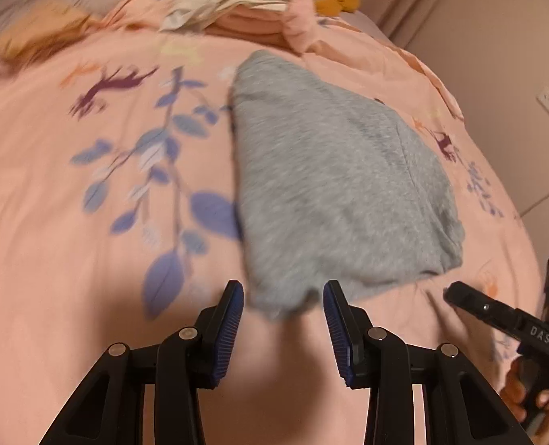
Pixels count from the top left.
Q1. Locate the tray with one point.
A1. No tray in this image.

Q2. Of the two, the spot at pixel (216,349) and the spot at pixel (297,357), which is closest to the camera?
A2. The spot at pixel (216,349).

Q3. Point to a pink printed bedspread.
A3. (86,250)

